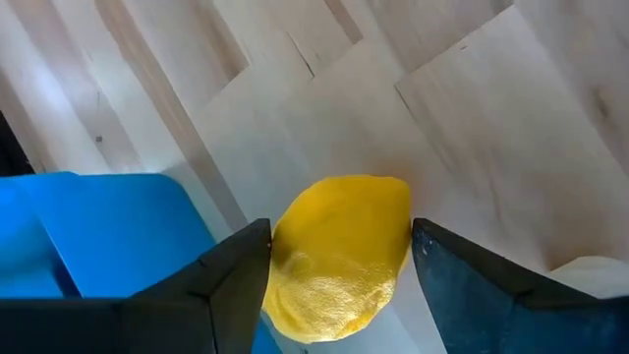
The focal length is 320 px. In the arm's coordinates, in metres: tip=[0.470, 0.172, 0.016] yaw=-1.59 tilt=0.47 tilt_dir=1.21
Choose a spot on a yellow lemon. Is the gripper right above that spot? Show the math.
Yellow lemon: pixel (339, 250)
Spot straight below the gripper: (346, 235)
Offset right in the picture ≈ 0.004 m
Offset up in the picture ≈ 0.001 m
Picture right, in the arm's axes = (cos(yaw), sin(yaw)) = (cos(-1.59), sin(-1.59)) = (-0.019, -1.000)
Picture up, in the arm's axes = (-sin(yaw), cos(yaw)) = (1.000, -0.019)
Move = offset right * picture right + offset up * picture up = 0.004 * (-0.019, -1.000) + 0.001 * (1.000, -0.019) = (0.001, -0.004) m
Target = tip + move = (0.470, 0.172) + (0.001, -0.004) = (0.471, 0.168) m
Length of the move = sqrt(0.001^2 + (-0.004)^2) = 0.004 m
Lined up (within 0.02 m)? 0.004 < 0.02, so yes
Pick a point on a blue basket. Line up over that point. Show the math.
Blue basket: pixel (99, 231)
Spot straight below the gripper: (346, 235)
Offset right in the picture ≈ -0.083 m
Offset up in the picture ≈ -0.002 m
Picture right, in the arm's axes = (cos(yaw), sin(yaw)) = (cos(-1.59), sin(-1.59)) = (-0.019, -1.000)
Picture up, in the arm's axes = (-sin(yaw), cos(yaw)) = (1.000, -0.019)
Move = offset right * picture right + offset up * picture up = -0.083 * (-0.019, -1.000) + (-0.002) * (1.000, -0.019) = (0.000, 0.083) m
Target = tip + move = (0.470, 0.172) + (0.000, 0.083) = (0.470, 0.255) m
Length of the move = sqrt(0.000^2 + 0.083^2) = 0.083 m
Already lined up (within 0.02 m)? 0.083 >= 0.02, so no
